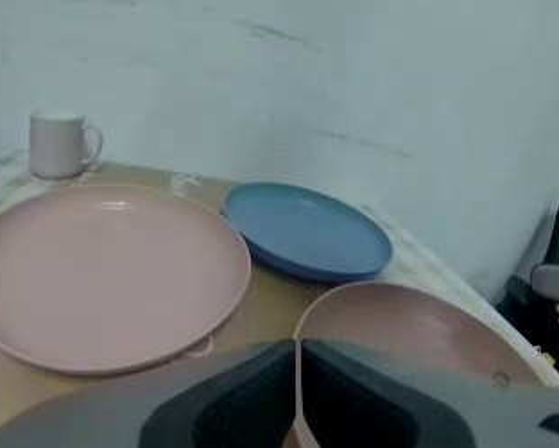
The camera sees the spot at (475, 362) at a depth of 222 millimeters.
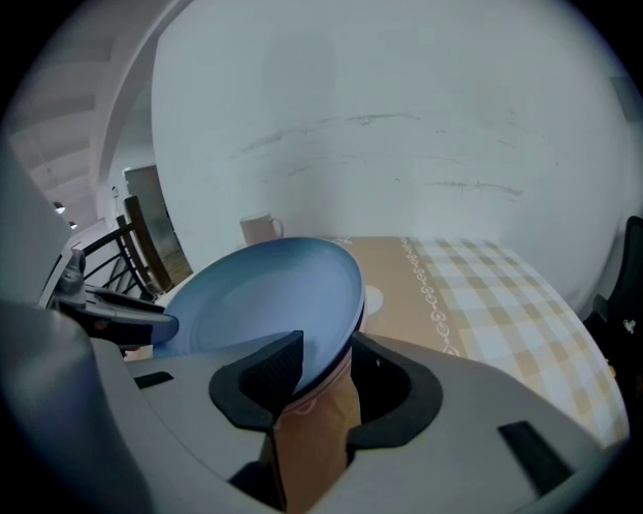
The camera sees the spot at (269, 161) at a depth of 380 millimeters.
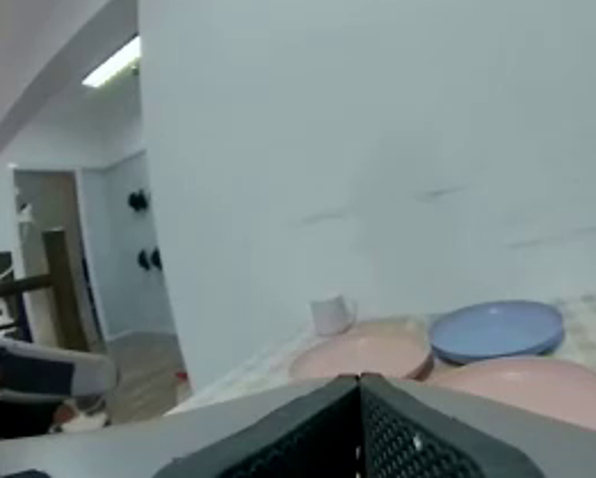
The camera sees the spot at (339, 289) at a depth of 917 millimeters.
